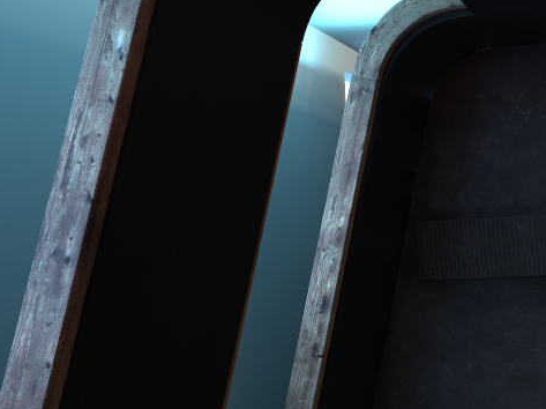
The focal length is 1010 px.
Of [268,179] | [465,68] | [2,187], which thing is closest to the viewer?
[2,187]

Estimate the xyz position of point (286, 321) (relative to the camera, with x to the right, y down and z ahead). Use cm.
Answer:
(11, 88, 837)

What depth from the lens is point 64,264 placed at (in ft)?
12.2

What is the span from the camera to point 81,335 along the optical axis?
380 centimetres

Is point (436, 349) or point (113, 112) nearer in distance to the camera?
point (113, 112)

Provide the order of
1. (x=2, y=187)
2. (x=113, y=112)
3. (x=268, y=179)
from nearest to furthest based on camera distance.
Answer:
(x=113, y=112), (x=2, y=187), (x=268, y=179)

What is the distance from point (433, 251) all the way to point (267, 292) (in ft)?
4.44

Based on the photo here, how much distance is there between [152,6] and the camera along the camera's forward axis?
3722mm

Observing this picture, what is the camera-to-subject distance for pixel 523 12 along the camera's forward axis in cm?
656

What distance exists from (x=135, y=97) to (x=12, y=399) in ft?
3.60

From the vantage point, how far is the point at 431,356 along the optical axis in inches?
325

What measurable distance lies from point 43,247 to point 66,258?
0.10m

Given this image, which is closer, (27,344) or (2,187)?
(27,344)

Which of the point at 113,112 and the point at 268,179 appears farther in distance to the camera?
the point at 268,179

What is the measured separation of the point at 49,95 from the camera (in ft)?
17.0

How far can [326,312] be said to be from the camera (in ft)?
22.4

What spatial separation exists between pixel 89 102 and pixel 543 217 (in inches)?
199

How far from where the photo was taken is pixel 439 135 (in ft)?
27.0

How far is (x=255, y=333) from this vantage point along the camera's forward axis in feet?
25.4

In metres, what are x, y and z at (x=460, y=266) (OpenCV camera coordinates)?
(1.45, 0.47, 8.16)

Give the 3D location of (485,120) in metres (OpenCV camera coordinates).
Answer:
(1.69, -0.65, 8.11)

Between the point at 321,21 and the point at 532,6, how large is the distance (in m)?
3.07

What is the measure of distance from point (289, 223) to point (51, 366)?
4.91 metres
